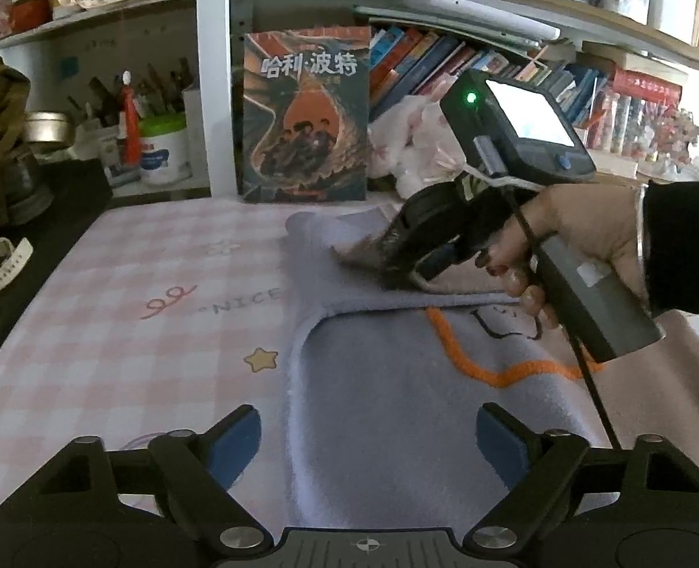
- How far apart, point to point, are the surface at (66, 390) and the surface at (597, 409)? Round it. Write numbers in words.
- thirty-eight centimetres
- Depth check: which is nearer the camera, the surface at (375, 367) or the surface at (226, 566)?
- the surface at (226, 566)
- Distance of the surface at (438, 476) relative to the surface at (226, 566)? Round it. Write numbers in words.
- twenty centimetres
- What's the depth to the surface at (592, 466)? Round it. Write numbers in words.
- eight centimetres
- Please report the distance between the lens and the surface at (112, 538). Round it. Write numbers in words.
- five centimetres
- Give the depth of the surface at (66, 390) relative to the camera. Round it. Write numbers in words.
- twenty-eight centimetres
- How far away from the viewer does the surface at (597, 409) sit? Round it. Write numbers in words.
- twenty-four centimetres
